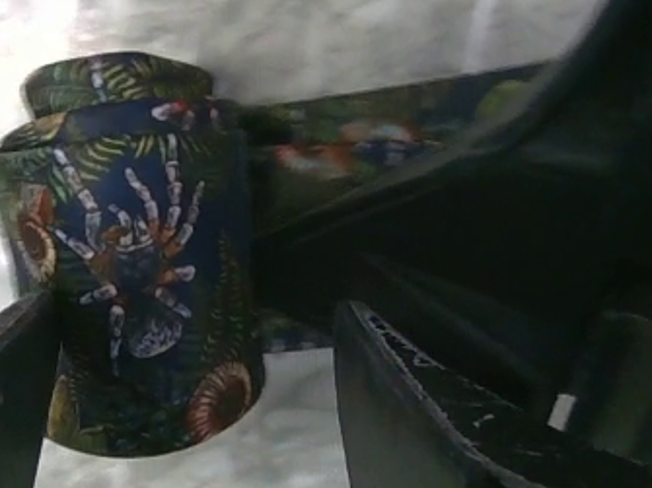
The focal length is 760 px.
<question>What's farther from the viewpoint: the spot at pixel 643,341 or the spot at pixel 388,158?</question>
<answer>The spot at pixel 388,158</answer>
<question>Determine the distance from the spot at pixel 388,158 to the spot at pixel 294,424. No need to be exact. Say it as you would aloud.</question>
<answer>Eight centimetres</answer>
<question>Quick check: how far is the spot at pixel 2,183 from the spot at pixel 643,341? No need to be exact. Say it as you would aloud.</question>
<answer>Eleven centimetres</answer>
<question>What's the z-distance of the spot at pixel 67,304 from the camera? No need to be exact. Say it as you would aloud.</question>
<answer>Fourteen centimetres</answer>
